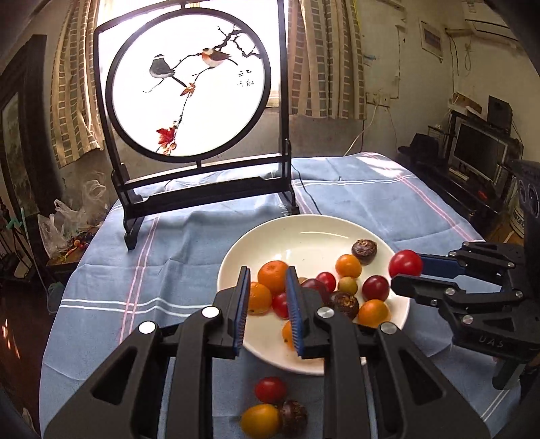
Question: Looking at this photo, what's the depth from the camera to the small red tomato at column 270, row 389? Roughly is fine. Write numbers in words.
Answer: six inches

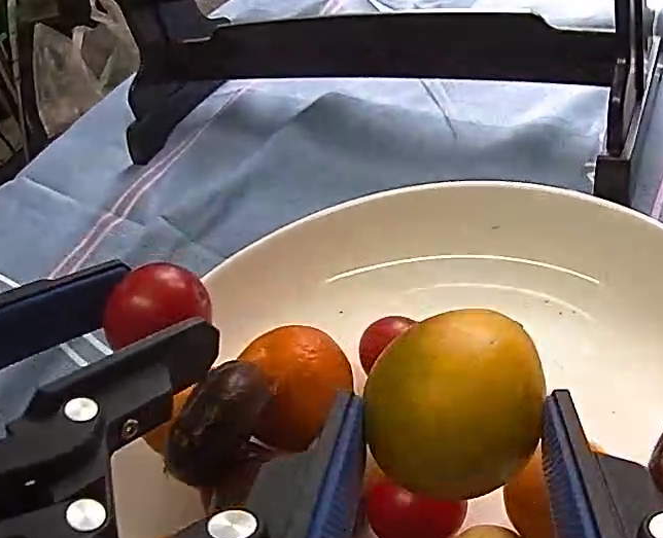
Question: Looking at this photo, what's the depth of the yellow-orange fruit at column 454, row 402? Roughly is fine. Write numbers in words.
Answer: four inches

